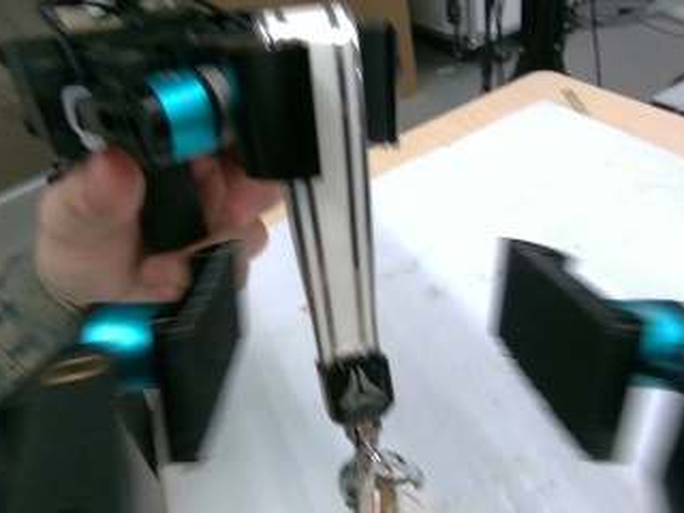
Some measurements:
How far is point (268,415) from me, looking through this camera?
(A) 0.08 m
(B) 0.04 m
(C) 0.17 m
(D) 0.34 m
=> (D)
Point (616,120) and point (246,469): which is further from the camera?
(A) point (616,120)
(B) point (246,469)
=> (A)
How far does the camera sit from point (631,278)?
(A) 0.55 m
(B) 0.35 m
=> (B)
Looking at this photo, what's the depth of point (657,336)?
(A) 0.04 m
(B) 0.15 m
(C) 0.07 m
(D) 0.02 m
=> (C)
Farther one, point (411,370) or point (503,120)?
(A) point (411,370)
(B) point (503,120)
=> (B)
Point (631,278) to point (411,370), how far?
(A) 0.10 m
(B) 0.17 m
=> (B)
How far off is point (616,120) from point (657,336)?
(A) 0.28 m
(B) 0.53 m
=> (B)
